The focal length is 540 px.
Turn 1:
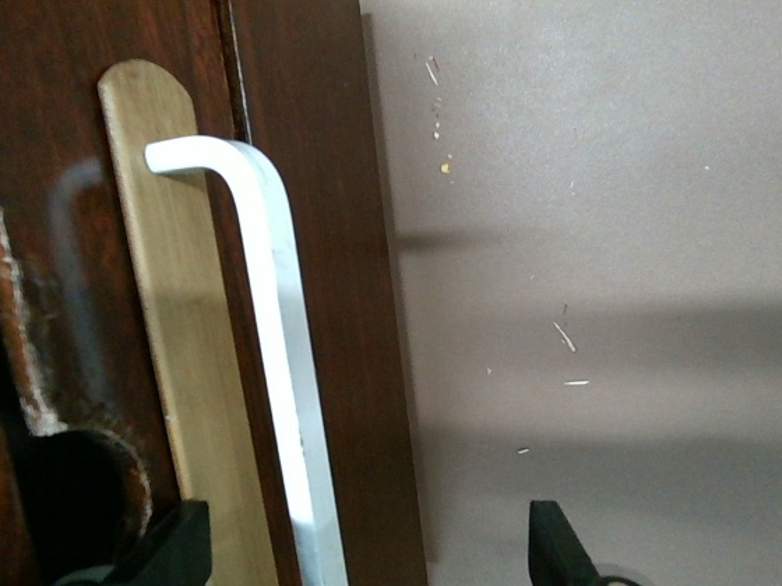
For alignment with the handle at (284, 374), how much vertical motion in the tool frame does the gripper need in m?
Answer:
0.049 m up
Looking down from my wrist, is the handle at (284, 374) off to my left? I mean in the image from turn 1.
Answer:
yes
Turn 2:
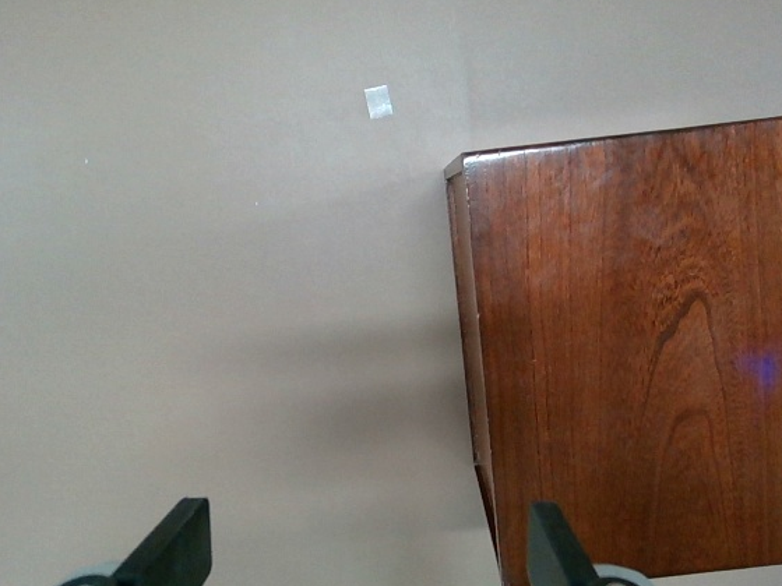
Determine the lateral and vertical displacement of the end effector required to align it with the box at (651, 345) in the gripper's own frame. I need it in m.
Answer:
0.187 m to the right, 0.016 m up
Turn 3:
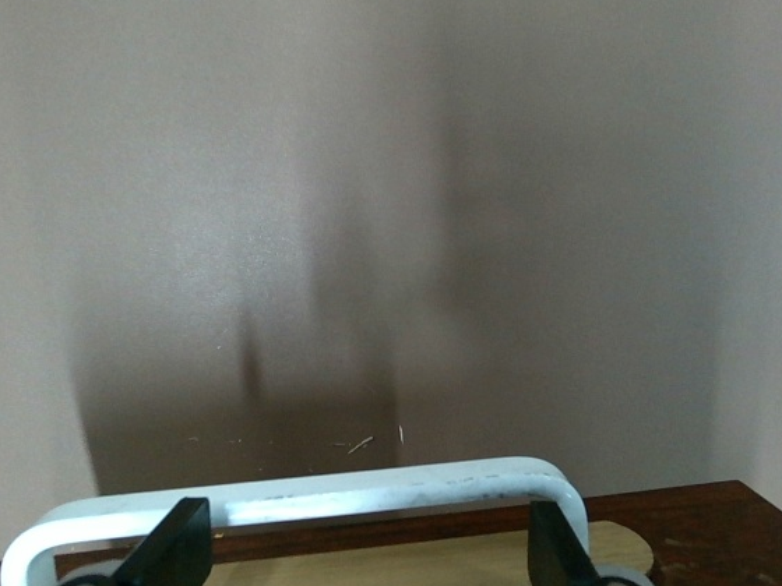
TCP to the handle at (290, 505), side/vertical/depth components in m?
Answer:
0.022 m to the left, 0.008 m up, 0.013 m back
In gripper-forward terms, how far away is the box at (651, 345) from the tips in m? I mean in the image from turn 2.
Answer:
0.226 m
